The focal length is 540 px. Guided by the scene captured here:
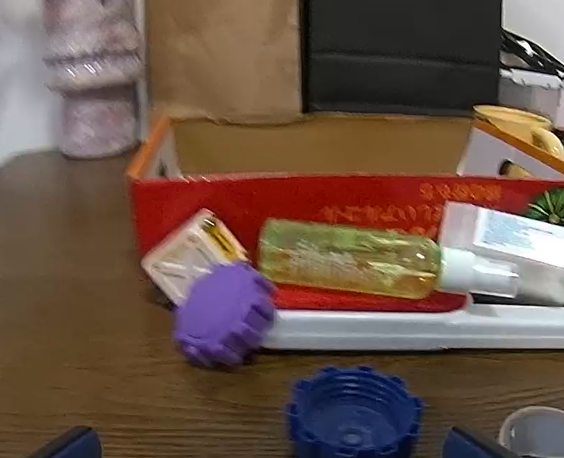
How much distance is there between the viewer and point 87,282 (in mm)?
347

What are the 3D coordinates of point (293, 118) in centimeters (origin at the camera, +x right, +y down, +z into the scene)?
(1.2, -11.3, 53.8)

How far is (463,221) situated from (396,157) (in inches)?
11.04

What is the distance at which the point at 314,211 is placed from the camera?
33.3 centimetres

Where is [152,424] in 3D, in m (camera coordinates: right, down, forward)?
(-0.057, 0.085, 0.221)

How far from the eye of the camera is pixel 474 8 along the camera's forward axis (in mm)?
623

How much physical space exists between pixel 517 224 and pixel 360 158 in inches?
11.34

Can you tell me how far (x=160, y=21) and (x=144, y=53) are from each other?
51 mm

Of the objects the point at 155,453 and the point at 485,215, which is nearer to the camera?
the point at 155,453

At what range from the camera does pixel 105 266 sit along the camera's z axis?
36.9cm

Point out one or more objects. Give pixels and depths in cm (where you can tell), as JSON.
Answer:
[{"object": "blue cap", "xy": [354, 421], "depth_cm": 20.7}, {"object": "white tray", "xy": [449, 331], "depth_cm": 26.1}, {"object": "red box", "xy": [348, 203], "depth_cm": 33.4}, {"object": "purple cap", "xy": [225, 314], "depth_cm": 24.7}, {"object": "green bottle", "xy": [348, 256], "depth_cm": 26.0}, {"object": "clear bottle", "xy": [514, 249]}]

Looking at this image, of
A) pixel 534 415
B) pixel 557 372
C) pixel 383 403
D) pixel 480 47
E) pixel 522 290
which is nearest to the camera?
pixel 534 415

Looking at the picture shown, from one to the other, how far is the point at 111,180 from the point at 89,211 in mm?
100

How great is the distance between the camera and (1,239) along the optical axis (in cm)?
42.1

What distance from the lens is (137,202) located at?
1.045ft

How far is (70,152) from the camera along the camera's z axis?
682mm

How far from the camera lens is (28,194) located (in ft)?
1.75

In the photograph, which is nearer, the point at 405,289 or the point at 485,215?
the point at 405,289
